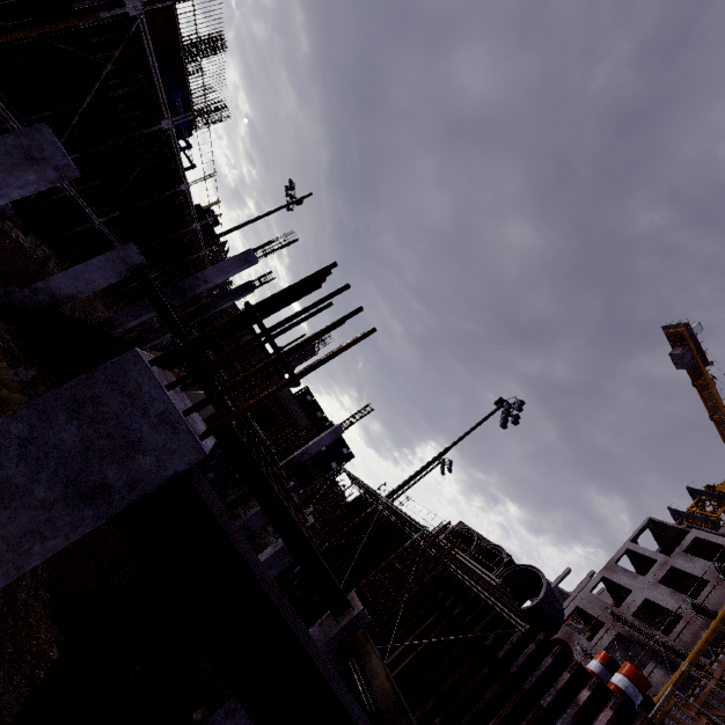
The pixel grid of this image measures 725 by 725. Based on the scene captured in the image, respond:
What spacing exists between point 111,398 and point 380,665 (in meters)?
6.50

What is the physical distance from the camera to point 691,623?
94.1ft

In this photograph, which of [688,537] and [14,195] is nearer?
[14,195]

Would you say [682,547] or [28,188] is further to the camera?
[682,547]

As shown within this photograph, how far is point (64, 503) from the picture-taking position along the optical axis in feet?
5.23

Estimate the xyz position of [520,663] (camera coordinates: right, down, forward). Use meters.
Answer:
(3.82, 7.27, 8.99)

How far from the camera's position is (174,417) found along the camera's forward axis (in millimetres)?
1750

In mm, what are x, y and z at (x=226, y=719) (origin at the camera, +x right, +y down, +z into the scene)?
(-2313, 6082, 6306)

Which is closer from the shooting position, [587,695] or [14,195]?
[14,195]

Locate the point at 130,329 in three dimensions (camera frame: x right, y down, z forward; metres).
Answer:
(-14.24, -2.01, 22.64)

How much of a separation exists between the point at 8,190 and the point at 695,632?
146ft

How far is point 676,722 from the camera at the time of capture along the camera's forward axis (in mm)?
7281

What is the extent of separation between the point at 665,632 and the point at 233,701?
43.8m

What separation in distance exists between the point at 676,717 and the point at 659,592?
3363 cm

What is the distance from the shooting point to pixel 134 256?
10.7 m

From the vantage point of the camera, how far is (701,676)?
778cm

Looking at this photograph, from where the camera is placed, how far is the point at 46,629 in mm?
6888

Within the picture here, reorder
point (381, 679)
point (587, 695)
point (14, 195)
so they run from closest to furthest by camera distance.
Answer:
point (381, 679)
point (14, 195)
point (587, 695)

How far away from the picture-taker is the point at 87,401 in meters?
1.65

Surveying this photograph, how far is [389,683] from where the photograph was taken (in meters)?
5.57

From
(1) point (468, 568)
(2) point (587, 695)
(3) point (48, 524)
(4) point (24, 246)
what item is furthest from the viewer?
(4) point (24, 246)

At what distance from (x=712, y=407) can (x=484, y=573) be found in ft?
198

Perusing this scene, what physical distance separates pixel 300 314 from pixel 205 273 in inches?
622
